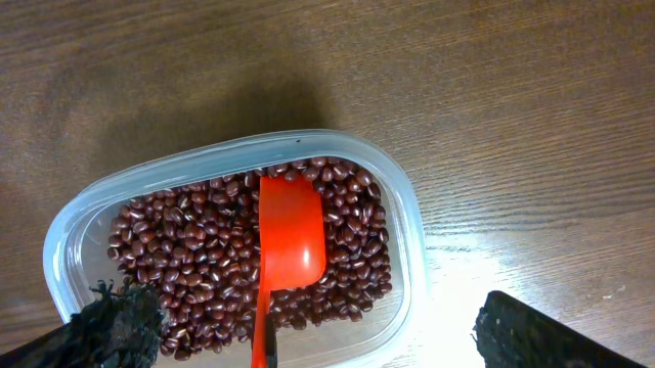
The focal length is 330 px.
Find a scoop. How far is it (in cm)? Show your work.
Pixel: (292, 238)
Opposite edges: (260, 272), (321, 275)
Size in the image = √((321 − 260)² + (275 − 272)²) = 61 px
True size ≈ 2.8 cm
Depth = focal length × true size / size in the image = 330 × 2.8 / 61 = 15.1 cm
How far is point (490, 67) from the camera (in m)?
0.20
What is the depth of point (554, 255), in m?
0.23
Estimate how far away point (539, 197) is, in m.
0.22
